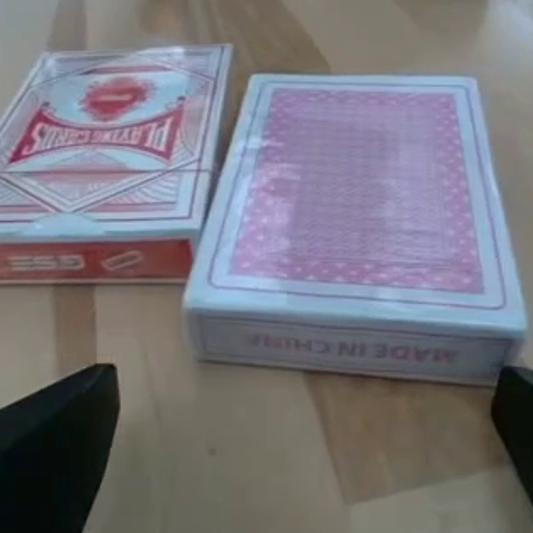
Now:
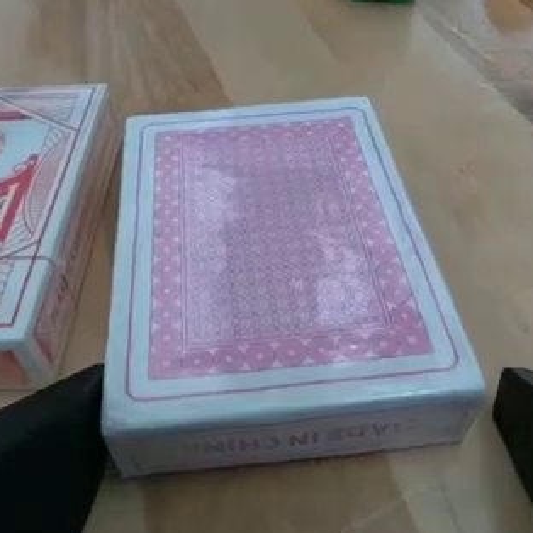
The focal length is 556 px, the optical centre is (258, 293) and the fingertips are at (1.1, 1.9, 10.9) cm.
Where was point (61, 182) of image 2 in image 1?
[209, 116]
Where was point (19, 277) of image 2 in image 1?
[188, 184]
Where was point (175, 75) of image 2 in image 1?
[280, 48]
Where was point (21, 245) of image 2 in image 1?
[184, 161]
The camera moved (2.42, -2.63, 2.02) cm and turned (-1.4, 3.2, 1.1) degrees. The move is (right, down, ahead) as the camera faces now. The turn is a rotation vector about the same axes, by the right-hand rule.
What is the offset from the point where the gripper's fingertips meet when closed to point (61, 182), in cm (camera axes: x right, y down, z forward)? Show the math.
Same point in image 1: (209, 116)
Lens distortion: small
Without the rotation = (209, 116) rotated by (1.4, -3.2, -1.1) degrees = (173, 101)
Parallax in x = 173 - 61 = 112 px
Pixels from centre = 173 - 258 = -85 px
Depth = (focal length · move right - pixels from centre · move ahead) / parallax = (556 · 2.42 - (-85) · 2.02) / 112 = (1345.52 - (-171.7)) / 112 = 1517.22 / 112 = 13.5 cm
Right of the camera = (x - centre x) · depth / focal length = (61 - 258) · 13.5 / 556 = -4.8 cm
Down from the camera = (y - centre y) · depth / focal length = (182 - 293) · 13.5 / 556 = -2.7 cm
Offset = (right, down, depth) - fingertips = (-4.8, -2.7, 13.5) - (1.1, 1.9, 10.9) = (-5.9, -4.6, 2.6) cm
Between the fingers? no
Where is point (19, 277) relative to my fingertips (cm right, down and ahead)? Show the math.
Same point in image 1: (188, 184)
Lens distortion: small
Without the rotation = (188, 184) rotated by (1.4, -3.2, -1.1) degrees = (154, 170)
Parallax in x = 154 - 19 = 135 px
Pixels from centre = 154 - 258 = -104 px
Depth = (focal length · move right - pixels from centre · move ahead) / parallax = (556 · 2.42 - (-104) · 2.02) / 135 = (1345.52 - (-210.08)) / 135 = 1555.6 / 135 = 11.5 cm
Right of the camera = (x - centre x) · depth / focal length = (19 - 258) · 11.5 / 556 = -4.9 cm
Down from the camera = (y - centre y) · depth / focal length = (277 - 293) · 11.5 / 556 = -0.3 cm
Offset = (right, down, depth) - fingertips = (-4.9, -0.3, 11.5) - (1.1, 1.9, 10.9) = (-6.0, -2.2, 0.6) cm
Between the fingers? no
